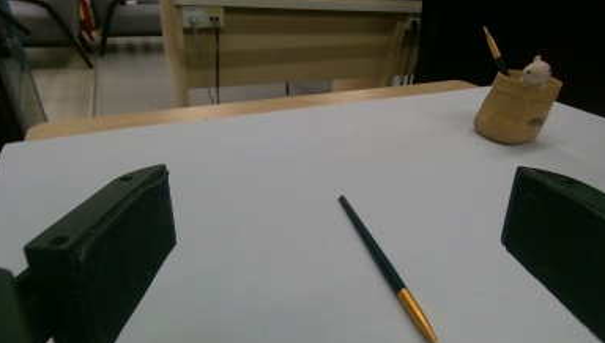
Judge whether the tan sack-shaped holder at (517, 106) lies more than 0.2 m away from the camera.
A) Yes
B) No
A)
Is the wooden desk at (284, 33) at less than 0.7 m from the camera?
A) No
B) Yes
A)
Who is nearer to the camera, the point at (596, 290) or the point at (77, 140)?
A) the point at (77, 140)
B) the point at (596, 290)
B)
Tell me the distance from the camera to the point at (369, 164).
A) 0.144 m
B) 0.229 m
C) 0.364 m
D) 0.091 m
C)
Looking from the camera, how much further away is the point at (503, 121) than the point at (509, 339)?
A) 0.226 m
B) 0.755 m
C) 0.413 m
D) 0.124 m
A)
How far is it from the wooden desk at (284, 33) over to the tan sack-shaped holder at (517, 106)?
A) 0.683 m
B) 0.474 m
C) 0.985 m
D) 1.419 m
D)
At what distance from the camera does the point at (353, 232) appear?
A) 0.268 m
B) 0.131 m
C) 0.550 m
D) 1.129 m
A)
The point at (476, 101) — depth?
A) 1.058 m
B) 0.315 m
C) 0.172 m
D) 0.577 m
D)
